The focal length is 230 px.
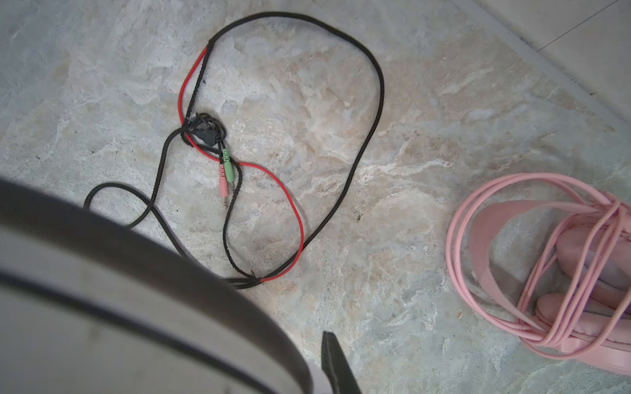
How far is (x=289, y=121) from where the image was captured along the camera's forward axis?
0.919 feet

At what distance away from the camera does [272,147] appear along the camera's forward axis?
10.88 inches

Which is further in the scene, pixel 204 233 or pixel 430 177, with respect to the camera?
pixel 430 177

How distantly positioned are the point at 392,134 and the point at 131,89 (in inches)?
12.13

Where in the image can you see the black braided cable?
(381, 100)

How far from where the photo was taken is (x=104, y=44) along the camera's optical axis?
0.254 m

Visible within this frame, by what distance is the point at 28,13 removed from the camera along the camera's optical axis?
244 millimetres

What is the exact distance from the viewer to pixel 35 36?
24.4 cm

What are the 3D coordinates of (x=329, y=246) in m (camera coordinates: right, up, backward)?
(0.015, -0.058, -0.282)

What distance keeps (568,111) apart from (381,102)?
0.248 meters

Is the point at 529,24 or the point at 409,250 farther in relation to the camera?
the point at 529,24

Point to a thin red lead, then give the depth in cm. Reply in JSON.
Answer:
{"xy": [291, 207], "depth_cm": 27.7}

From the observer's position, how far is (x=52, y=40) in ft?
0.809

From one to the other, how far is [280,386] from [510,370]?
0.412m

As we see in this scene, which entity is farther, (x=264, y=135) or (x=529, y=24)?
(x=529, y=24)

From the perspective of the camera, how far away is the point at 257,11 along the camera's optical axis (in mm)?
280

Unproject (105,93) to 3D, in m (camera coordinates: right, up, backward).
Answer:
(-0.237, 0.109, -0.252)

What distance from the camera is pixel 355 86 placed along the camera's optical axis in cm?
29.3

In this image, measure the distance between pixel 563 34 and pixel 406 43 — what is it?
196mm
